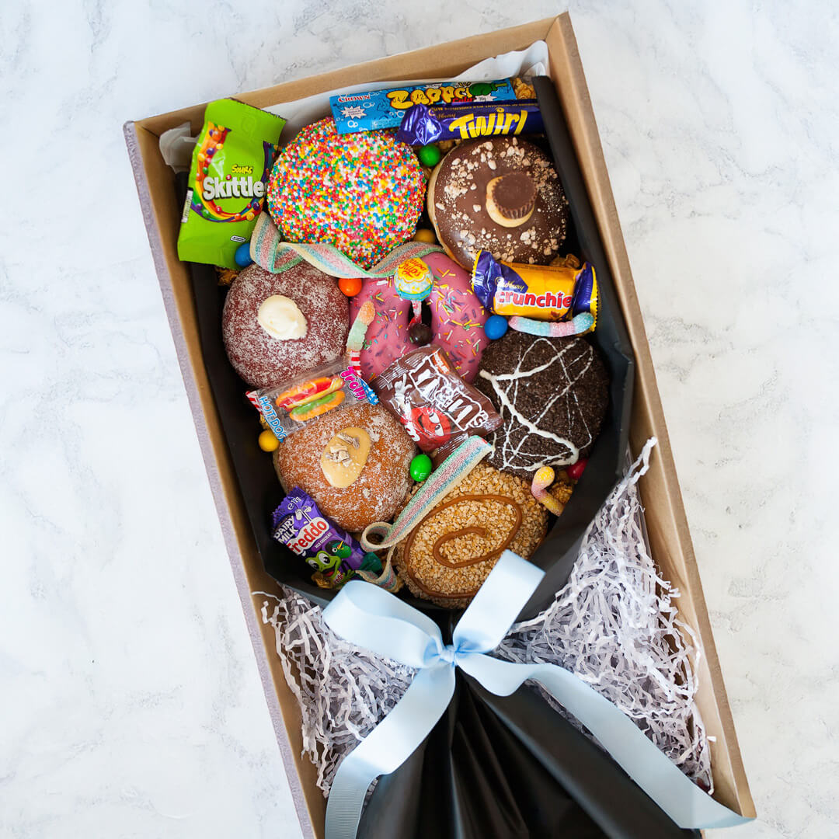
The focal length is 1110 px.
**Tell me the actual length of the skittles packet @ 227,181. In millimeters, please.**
108 millimeters

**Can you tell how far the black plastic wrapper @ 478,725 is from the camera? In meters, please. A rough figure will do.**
0.70 meters

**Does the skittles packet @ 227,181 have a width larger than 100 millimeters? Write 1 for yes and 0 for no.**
0

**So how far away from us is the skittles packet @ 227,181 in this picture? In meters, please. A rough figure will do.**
0.74 meters

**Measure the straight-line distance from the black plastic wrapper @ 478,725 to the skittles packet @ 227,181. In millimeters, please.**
391 millimeters

